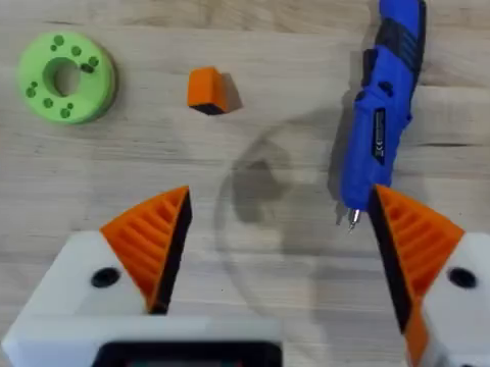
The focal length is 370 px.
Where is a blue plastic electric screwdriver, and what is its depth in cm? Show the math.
Pixel: (382, 97)
Endpoints: (353, 107), (409, 119)
Size in the image = √((409 − 353)² + (119 − 107)²) = 57 px
True size ≈ 5.2 cm
Distance = focal length × true size / size in the image = 370 × 5.2 / 57 = 33.8 cm
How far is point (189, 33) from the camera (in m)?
0.374
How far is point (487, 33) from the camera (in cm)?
37.1
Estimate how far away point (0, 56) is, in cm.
37.9
